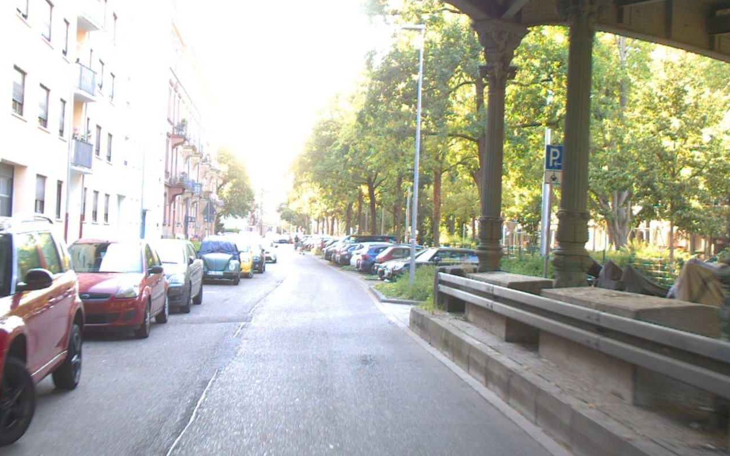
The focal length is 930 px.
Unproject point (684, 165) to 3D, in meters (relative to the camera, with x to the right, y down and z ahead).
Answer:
(10.66, -1.99, 31.93)

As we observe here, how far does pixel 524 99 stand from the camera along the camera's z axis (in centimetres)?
2829

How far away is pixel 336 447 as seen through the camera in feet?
22.8

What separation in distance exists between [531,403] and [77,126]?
3085 centimetres

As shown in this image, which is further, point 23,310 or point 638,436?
point 23,310

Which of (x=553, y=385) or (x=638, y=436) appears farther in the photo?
(x=553, y=385)

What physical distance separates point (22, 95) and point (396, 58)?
36.7 ft

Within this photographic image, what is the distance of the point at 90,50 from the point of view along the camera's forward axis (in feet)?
120

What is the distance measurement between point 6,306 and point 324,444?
8.48ft

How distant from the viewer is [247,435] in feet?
23.8

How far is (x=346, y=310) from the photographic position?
2115 cm

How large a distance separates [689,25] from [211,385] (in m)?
12.6

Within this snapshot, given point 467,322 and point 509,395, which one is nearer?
point 509,395

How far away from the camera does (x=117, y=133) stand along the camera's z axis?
45.3m

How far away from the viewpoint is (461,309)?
15.4 m

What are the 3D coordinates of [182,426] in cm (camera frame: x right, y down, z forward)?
(-148, 154, 747)

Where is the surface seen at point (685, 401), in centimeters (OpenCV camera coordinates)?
(237, 123, 707)

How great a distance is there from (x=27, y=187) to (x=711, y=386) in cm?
2510

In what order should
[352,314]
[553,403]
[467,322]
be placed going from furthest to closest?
[352,314], [467,322], [553,403]

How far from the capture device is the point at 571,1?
34.6 ft

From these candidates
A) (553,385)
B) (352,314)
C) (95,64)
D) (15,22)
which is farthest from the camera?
(95,64)

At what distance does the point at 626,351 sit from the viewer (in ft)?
23.3

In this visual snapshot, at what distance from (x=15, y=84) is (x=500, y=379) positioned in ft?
67.6
